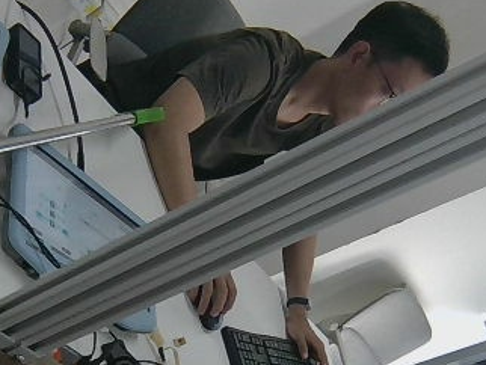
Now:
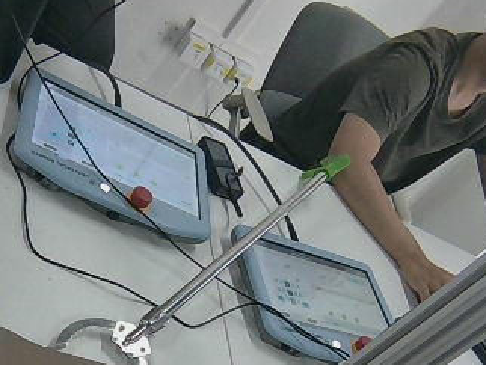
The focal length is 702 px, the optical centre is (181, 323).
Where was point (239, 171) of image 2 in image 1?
[45, 75]
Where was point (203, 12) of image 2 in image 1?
out of view
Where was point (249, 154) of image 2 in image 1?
[64, 66]
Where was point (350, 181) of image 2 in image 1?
[161, 143]
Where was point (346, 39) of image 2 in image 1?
[208, 16]
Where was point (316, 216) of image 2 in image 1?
[113, 158]
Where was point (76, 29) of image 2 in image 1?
out of view
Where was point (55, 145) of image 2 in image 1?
out of view
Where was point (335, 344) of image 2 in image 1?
hidden
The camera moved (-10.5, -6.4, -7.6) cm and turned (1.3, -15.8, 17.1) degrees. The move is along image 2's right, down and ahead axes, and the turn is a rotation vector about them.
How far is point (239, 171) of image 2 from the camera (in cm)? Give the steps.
Match in image 1: (45, 75)
Lens distortion: small
Corrected for the turn = (45, 75) rotated by (-1.3, 15.8, -17.1) degrees = (176, 120)
Shift in x = 176 - 239 = -63 px
Pixels from centre = 176 - 181 = -5 px
Depth = (focal length * move right - pixels from centre * move ahead) / shift = (702 * (-10.5) - (-5) * (-7.6)) / (-63) = (-7371 - 38) / (-63) = -7409 / (-63) = 117.6 cm
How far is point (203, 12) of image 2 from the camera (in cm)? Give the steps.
Match in image 1: out of view, so can't triangulate
Estimated depth ≈ 237.1 cm
